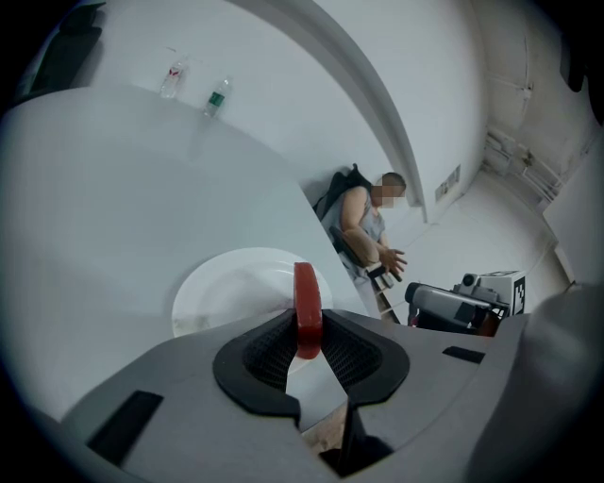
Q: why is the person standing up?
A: they're not, they're sitting down
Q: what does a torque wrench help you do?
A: it lets you tighten a bolt to a specific torque so it's not too loose or too tight.
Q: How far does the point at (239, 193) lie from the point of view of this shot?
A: 22.7 cm.
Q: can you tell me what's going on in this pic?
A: a gripper is holding a red object over a white plate on a pale table, with two bottles further back and a person sitting off to the side.
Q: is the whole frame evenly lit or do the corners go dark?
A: the corners go dark, with a black vignette around the round fisheye view.
